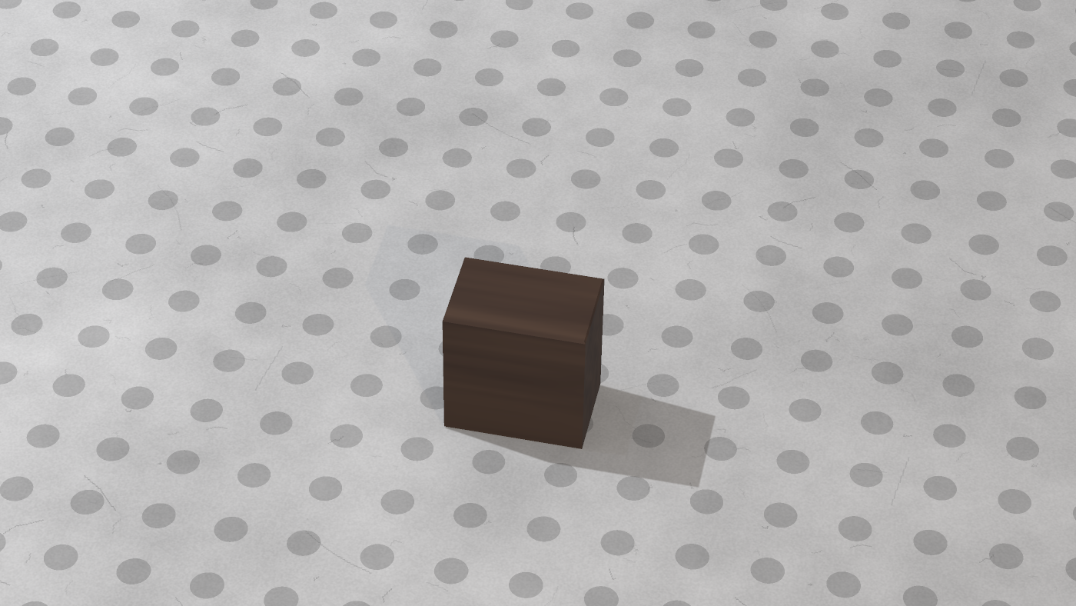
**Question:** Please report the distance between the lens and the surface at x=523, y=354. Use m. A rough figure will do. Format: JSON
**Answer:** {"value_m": 0.80}

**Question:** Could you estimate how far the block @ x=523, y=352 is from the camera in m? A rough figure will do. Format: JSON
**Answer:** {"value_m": 0.80}

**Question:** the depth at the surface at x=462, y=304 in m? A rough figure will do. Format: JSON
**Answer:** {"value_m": 0.80}

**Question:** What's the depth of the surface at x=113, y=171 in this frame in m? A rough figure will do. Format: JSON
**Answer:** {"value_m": 0.91}

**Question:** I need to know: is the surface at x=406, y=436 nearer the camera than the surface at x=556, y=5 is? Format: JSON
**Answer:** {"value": true}

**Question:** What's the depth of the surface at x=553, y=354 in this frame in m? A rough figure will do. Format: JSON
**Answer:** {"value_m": 0.80}

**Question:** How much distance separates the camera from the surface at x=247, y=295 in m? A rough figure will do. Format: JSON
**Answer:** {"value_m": 0.87}

